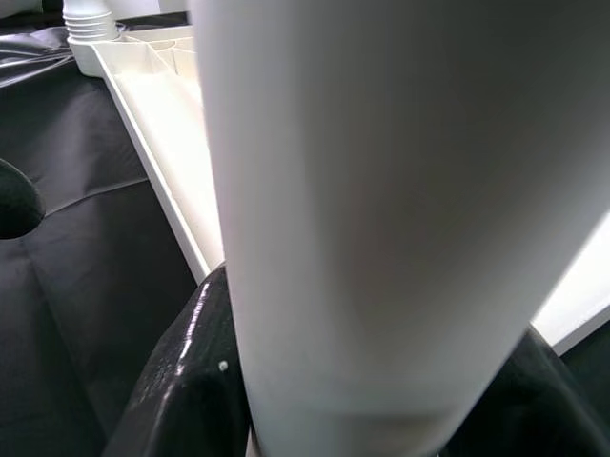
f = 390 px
the camera and the leg at pixel (382, 191) more than 82 mm apart? Nope.
Is distance camera to pixel (219, 288) smaller than 40 mm? Nope.
how far pixel (370, 292) from the leg at pixel (382, 191)
In millimeters, please. Answer in a sentence. distance from pixel (370, 292) to the leg at pixel (382, 191) is roughly 16 mm
